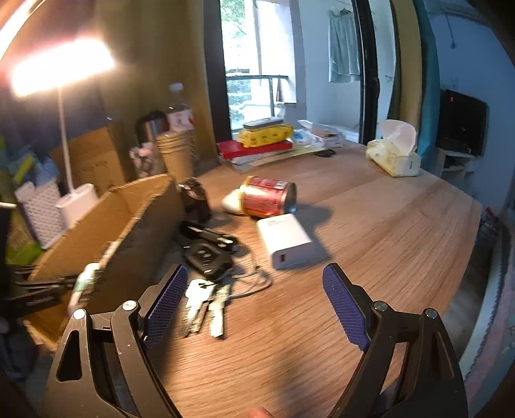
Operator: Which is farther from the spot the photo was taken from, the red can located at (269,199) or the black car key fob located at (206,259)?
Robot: red can
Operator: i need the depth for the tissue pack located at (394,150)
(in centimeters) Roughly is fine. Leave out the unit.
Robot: 35
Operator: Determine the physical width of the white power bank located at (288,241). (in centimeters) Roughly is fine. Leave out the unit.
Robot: 5
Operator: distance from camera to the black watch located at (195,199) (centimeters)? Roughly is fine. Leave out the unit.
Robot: 24
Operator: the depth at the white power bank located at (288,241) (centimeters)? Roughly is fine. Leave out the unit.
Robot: 20
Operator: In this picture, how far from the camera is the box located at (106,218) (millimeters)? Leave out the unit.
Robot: 244
